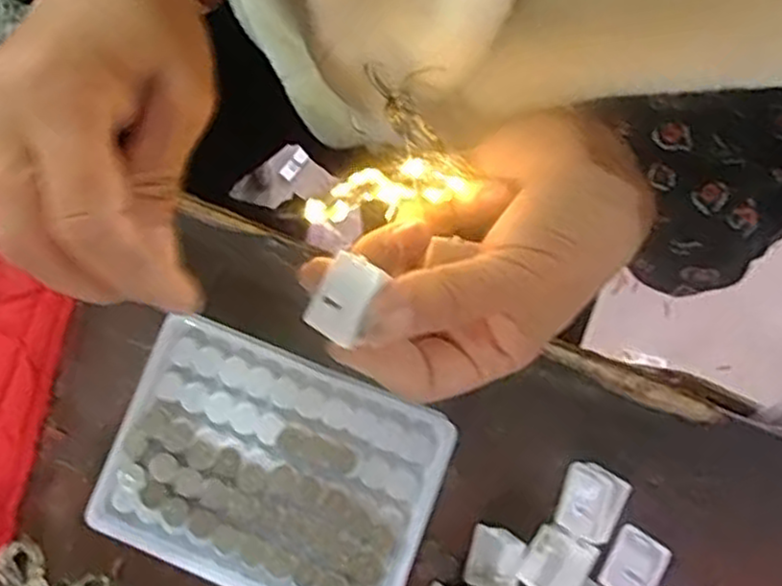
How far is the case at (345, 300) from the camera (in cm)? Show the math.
Edge pixels: (364, 257), (324, 337)
Physical span ≈ 2.9 cm
Span in pixels = √((364 - 324)² + (337 - 257)²) = 89 px
Focal length ≈ 740 px
Distance from the camera = focal length × physical span / span in pixels = 740 × 2.9 / 89 = 24.1 cm
